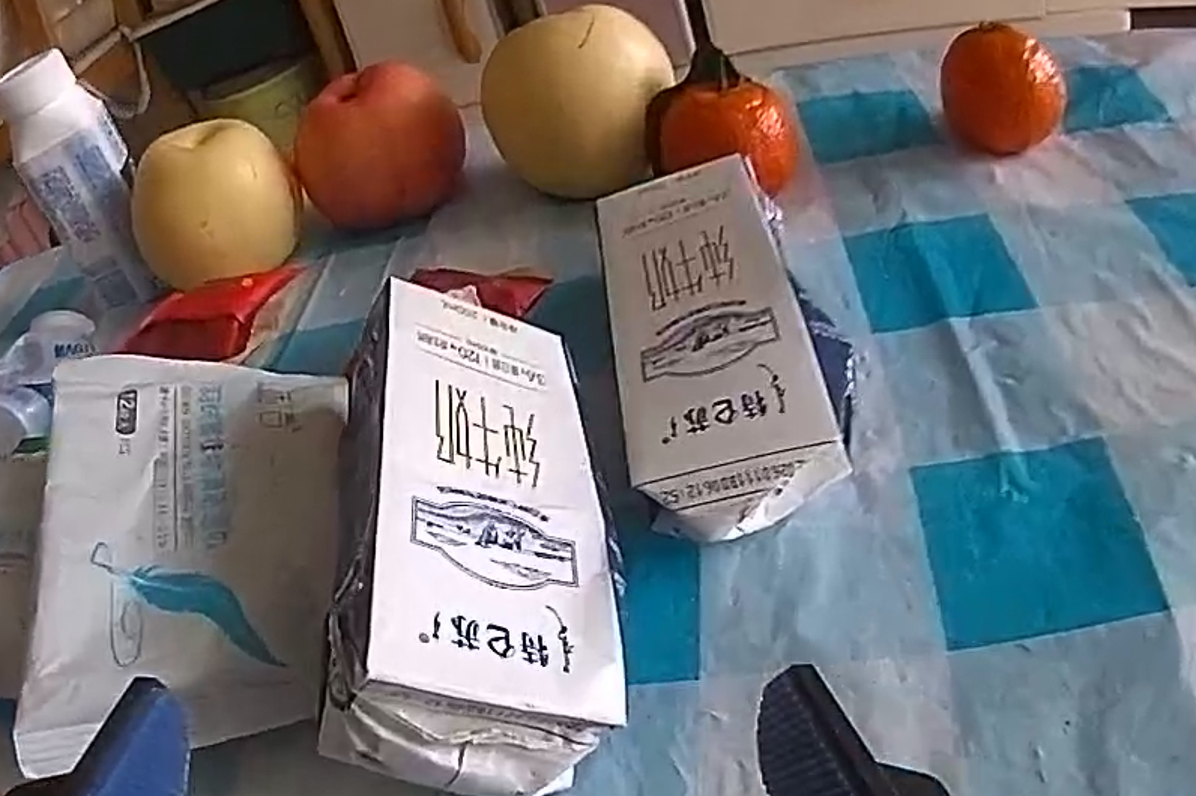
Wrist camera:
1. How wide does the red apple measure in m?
0.076
